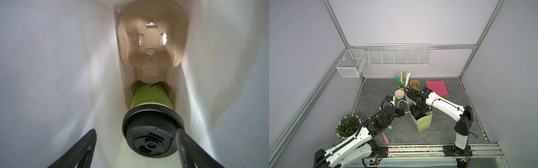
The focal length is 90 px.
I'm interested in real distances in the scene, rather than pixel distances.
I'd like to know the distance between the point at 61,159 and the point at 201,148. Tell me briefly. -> Best guess: 9.7 centimeters.
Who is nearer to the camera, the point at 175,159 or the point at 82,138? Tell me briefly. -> The point at 82,138, I think.
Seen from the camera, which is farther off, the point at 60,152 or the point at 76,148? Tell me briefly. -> It would be the point at 60,152.
